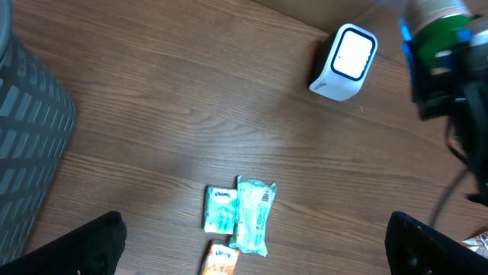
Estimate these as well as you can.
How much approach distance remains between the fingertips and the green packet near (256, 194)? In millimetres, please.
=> 283 millimetres
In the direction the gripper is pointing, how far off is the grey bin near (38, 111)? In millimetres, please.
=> 177 millimetres
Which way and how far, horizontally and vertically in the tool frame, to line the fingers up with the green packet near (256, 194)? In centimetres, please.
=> 2.1 centimetres to the right, then 21.3 centimetres down
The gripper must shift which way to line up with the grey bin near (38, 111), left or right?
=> left
